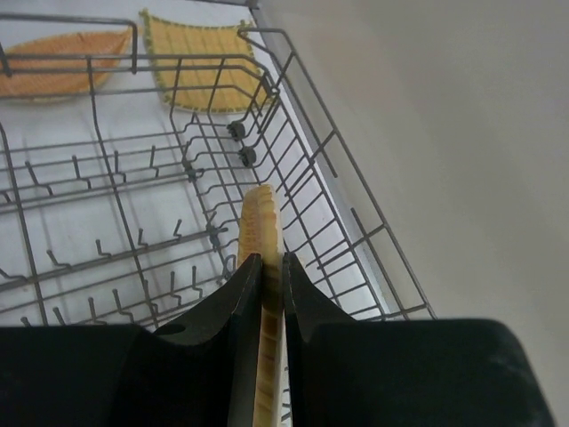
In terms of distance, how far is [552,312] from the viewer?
40.7 centimetres

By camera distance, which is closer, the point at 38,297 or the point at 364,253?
the point at 38,297

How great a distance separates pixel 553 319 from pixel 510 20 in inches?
13.76

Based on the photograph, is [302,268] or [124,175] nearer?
[302,268]

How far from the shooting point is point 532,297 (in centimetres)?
42.2

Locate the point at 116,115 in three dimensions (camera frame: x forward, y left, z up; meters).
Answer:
(0.557, 0.272, 0.161)

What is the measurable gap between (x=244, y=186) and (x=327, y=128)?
8.72 inches

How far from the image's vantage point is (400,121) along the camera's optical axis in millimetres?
544

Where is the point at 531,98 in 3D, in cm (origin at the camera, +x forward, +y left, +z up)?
(39.0, -27.5, 13.2)

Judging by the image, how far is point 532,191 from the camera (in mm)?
405

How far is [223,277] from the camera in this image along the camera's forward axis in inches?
19.62

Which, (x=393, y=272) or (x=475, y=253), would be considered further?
(x=393, y=272)

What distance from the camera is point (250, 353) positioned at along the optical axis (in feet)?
0.326

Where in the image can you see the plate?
(260, 223)

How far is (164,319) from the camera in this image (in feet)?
1.463

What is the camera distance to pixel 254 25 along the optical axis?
77.8 centimetres

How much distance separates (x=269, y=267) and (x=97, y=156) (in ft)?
1.561

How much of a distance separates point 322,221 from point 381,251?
118 millimetres
